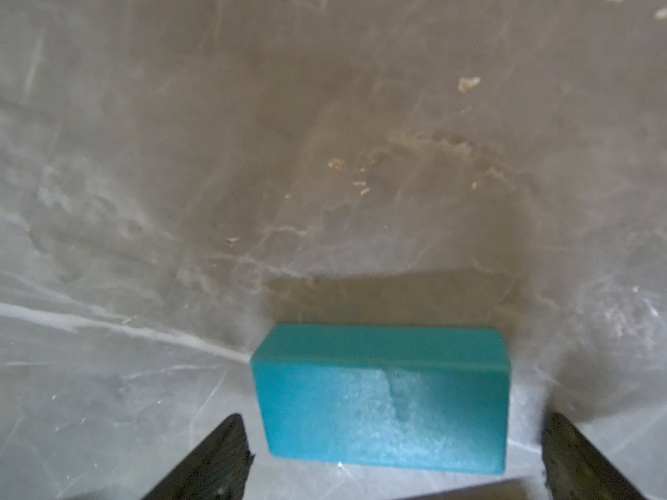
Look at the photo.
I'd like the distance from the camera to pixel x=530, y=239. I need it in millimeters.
74 millimeters.
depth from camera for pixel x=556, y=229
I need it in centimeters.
7.2 centimeters.
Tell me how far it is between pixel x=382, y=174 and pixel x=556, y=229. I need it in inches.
1.6 inches.
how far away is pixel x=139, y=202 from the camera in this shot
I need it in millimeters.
98 millimeters.
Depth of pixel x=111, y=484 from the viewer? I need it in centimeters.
14.3 centimeters.
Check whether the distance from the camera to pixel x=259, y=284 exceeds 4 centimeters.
Yes.
